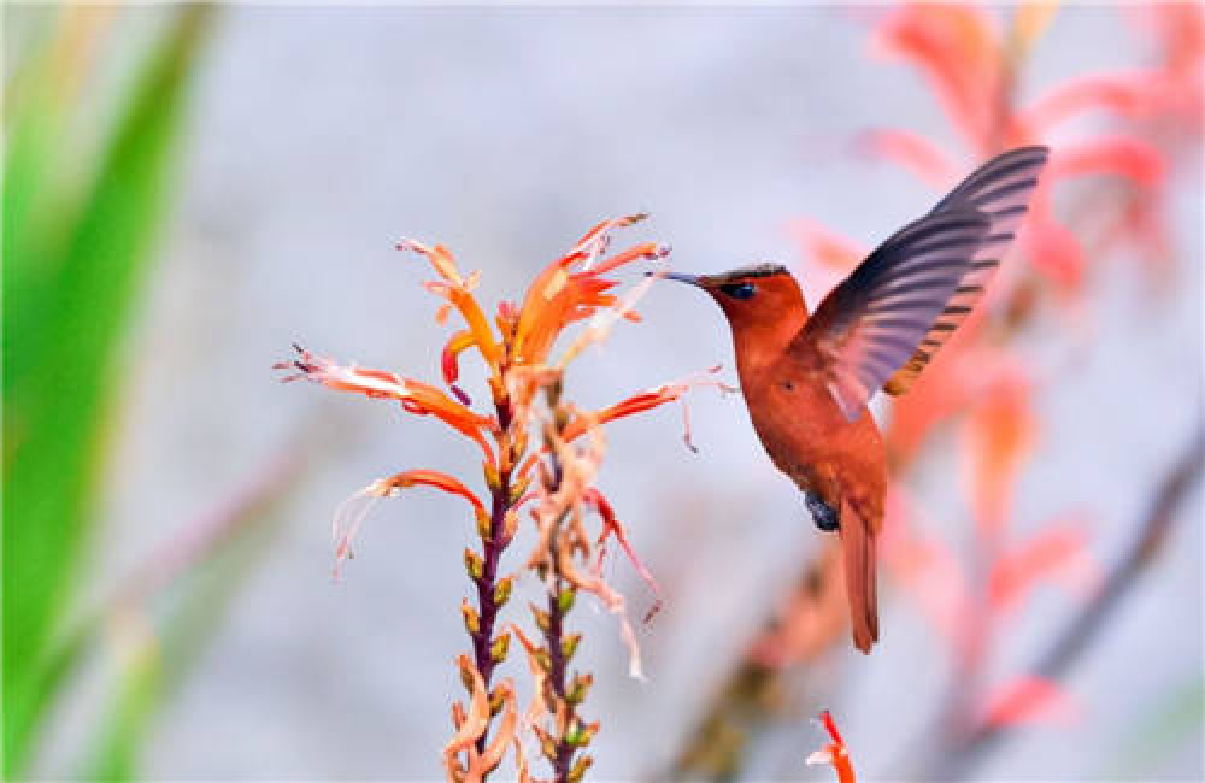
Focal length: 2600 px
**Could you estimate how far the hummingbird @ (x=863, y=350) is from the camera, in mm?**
648 mm

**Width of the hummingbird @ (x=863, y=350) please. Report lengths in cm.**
6 cm

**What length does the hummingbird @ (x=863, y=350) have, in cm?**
10 cm

